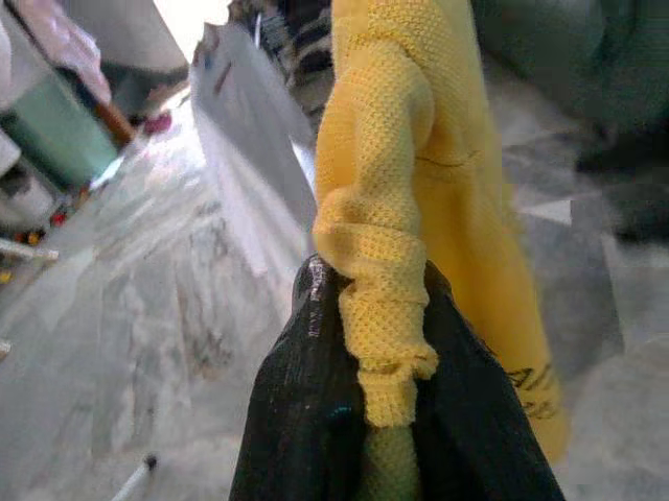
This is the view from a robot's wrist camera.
Operator: Need the closer of the spot at pixel column 372, row 297 and the spot at pixel column 570, row 323 to the camera.
Robot: The spot at pixel column 372, row 297
Operator: Need the closer of the yellow cloth at column 383, row 208 and the spot at pixel column 213, row 364 to the camera.
Robot: The yellow cloth at column 383, row 208
Operator: Need the closer of the spot at pixel column 145, row 362 and the spot at pixel column 137, row 476 to the camera.
Robot: The spot at pixel column 137, row 476
Operator: Need the closer of the spot at pixel column 436, row 482 and the spot at pixel column 605, row 334 to the camera.
Robot: The spot at pixel column 436, row 482
Operator: Measure how far the yellow cloth at column 383, row 208 and the spot at pixel column 137, row 476 are from each other. Answer in centimeters.
Robot: Roughly 116.2 centimeters
Operator: Give the 3D distance separating the spot at pixel column 570, row 323 and the spot at pixel column 436, row 482. Answer in centimeters.
Robot: Roughly 104.6 centimeters
